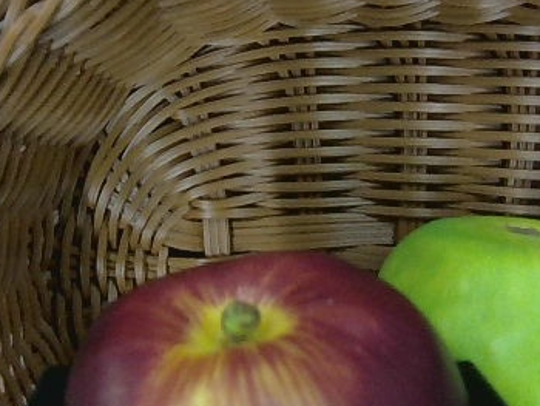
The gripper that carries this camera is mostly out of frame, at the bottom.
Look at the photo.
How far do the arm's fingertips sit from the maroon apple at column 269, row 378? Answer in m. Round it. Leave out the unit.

0.03

